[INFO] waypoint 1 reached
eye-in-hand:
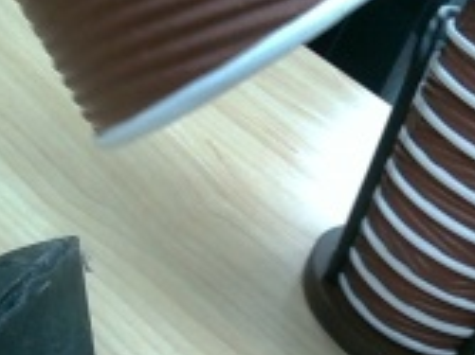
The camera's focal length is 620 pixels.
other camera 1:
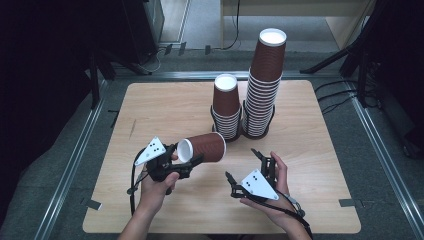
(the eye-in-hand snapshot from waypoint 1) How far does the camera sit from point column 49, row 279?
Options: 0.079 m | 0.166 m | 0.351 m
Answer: 0.079 m
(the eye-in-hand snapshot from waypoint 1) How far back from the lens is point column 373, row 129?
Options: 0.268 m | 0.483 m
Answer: 0.483 m
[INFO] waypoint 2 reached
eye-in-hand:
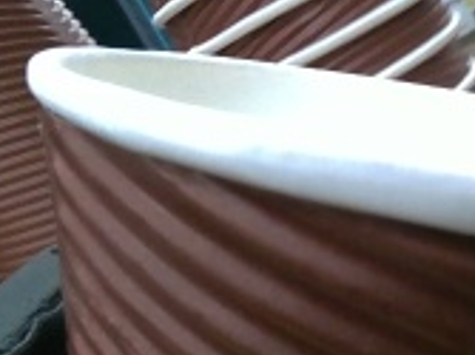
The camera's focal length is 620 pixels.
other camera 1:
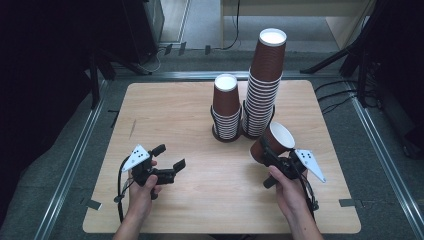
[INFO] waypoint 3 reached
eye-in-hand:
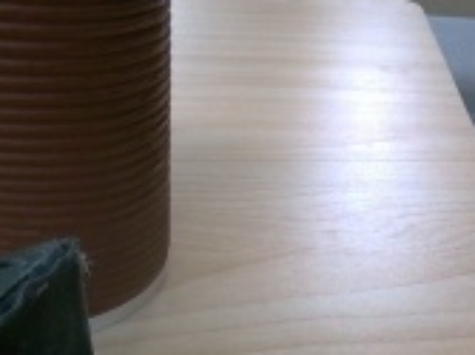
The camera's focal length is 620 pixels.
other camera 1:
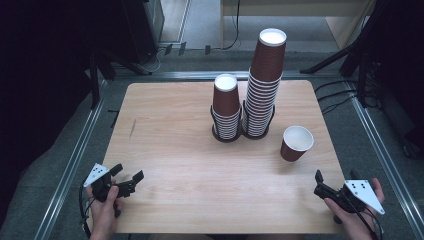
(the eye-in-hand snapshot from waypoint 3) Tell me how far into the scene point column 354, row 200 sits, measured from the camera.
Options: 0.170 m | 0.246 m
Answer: 0.246 m
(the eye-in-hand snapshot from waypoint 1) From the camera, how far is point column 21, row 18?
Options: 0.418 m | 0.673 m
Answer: 0.418 m
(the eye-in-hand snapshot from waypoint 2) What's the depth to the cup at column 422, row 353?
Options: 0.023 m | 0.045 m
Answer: 0.045 m
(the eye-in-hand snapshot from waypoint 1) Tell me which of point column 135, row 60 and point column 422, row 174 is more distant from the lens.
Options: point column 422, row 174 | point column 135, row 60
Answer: point column 422, row 174
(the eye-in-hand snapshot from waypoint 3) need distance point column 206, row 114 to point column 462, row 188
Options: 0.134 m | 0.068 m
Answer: 0.134 m
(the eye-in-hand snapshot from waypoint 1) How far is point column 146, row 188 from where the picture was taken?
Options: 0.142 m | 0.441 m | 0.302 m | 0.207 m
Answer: 0.302 m
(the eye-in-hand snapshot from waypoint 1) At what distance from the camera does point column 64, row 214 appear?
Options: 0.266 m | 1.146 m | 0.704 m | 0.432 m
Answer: 0.266 m
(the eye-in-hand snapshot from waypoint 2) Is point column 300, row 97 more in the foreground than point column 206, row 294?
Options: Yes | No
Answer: No
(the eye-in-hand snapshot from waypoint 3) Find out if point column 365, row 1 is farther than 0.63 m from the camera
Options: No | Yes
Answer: No
